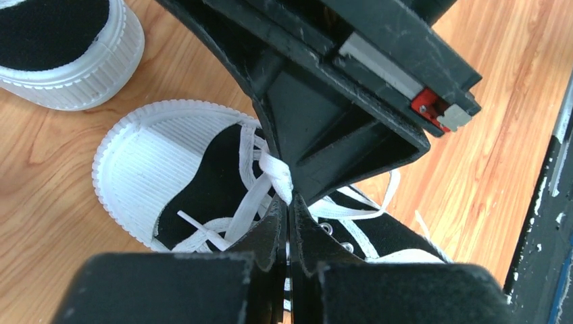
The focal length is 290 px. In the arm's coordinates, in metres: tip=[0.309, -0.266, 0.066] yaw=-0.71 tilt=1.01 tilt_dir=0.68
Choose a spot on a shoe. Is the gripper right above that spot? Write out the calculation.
Shoe: at (72, 40)
Where the gripper would land: (266, 196)
Gap right in the image ≈ -0.101 m
Gap up in the image ≈ 0.068 m
Image right, in the arm's axes = (cos(yaw), sin(yaw)) = (cos(-0.71), sin(-0.71)) = (0.758, -0.652)
Image up, in the arm's axes = (-sin(yaw), cos(yaw)) = (0.652, 0.758)
Move = gap right · image right + gap up · image up = -0.101 · (0.758, -0.652) + 0.068 · (0.652, 0.758) = (-0.032, 0.117) m
New position = tip + move = (0.309, -0.266) + (-0.032, 0.117) = (0.277, -0.149) m
Distance to move = √((-0.032)² + 0.117²) = 0.121 m
Lined up (within 0.02 m)? 0.121 ≥ 0.02, so no
